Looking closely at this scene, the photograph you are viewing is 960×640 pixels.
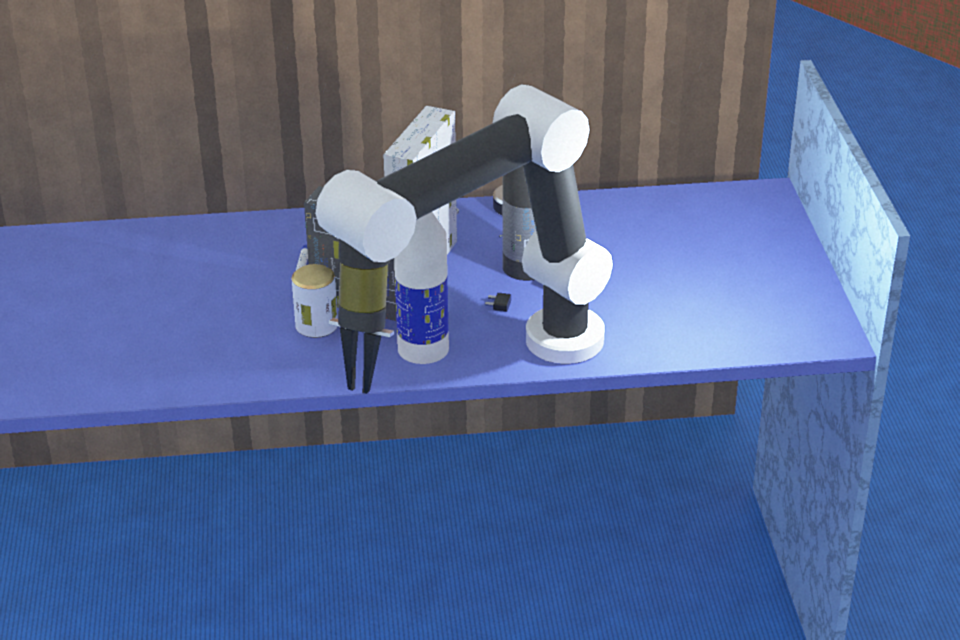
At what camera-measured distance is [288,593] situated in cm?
372.5

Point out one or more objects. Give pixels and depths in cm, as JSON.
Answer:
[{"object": "can", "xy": [314, 300], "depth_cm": 302.0}]

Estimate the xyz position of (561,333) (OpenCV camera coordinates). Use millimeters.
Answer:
(138, 23, 3000)

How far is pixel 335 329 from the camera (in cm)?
308.3

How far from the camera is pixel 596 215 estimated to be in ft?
11.118

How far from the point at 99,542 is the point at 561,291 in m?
1.444

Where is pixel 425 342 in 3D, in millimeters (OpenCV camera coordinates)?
(-92, 38, 2982)

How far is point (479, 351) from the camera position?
9.961ft

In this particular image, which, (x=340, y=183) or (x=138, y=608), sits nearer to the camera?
(x=340, y=183)

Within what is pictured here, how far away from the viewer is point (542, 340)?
3.002 m

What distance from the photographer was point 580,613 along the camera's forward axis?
367.2 centimetres

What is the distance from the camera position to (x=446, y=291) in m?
2.959

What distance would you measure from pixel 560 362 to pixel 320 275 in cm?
43.8

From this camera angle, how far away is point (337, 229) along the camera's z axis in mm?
2610

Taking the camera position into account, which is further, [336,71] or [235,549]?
[235,549]

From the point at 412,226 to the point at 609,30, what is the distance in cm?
111.0

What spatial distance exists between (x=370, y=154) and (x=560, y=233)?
0.920m

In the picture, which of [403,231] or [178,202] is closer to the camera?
[403,231]
